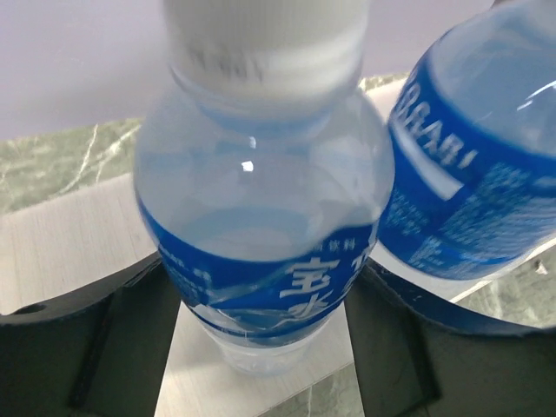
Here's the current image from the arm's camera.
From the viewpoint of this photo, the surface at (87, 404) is 77 millimeters away.
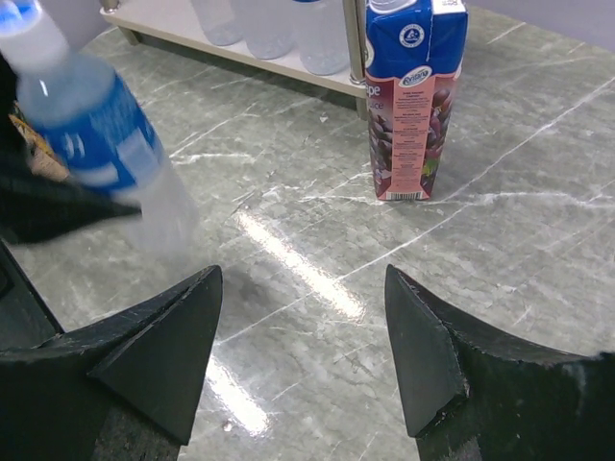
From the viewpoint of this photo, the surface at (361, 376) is 365 millimeters away.
